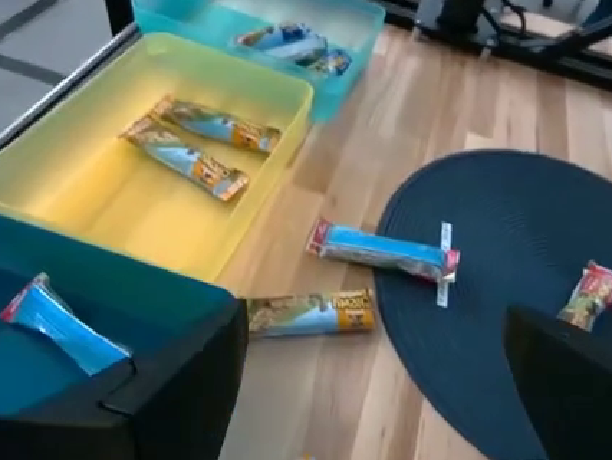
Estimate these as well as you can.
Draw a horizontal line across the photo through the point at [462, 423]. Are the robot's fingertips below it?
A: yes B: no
B: no
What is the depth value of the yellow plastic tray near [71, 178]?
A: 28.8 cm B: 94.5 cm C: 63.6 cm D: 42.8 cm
D: 42.8 cm
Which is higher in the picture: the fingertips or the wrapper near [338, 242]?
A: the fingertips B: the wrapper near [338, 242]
B: the wrapper near [338, 242]
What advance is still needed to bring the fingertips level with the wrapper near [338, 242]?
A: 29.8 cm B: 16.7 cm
A: 29.8 cm
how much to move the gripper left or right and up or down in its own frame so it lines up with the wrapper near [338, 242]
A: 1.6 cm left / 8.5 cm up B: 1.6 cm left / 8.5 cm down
B: 1.6 cm left / 8.5 cm down
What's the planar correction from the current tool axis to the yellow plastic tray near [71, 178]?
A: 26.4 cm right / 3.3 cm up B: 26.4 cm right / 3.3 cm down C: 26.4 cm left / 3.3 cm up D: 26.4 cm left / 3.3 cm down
D: 26.4 cm left / 3.3 cm down
